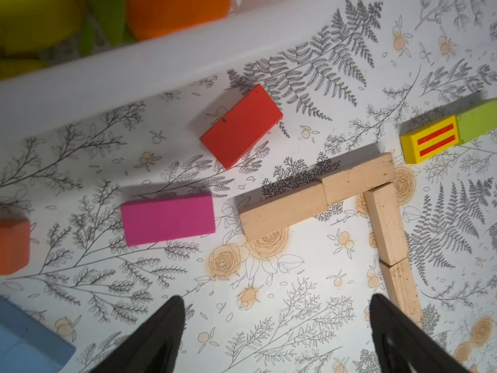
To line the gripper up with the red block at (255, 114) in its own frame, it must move 6 cm up.
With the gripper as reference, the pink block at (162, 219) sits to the left.
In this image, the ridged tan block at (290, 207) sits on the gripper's right.
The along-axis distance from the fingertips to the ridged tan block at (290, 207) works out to 8 cm.
